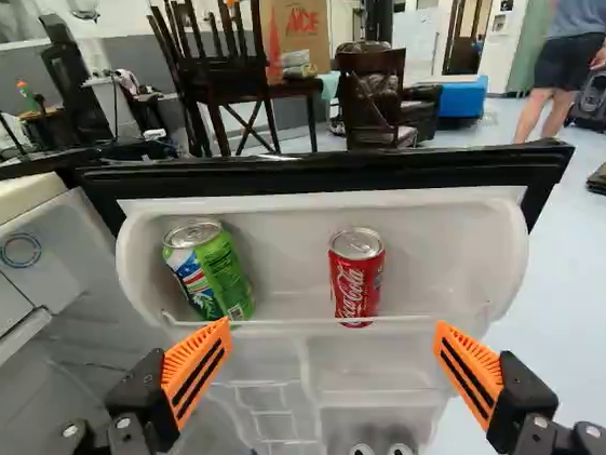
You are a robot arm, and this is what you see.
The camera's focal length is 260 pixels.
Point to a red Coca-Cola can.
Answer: (357, 275)
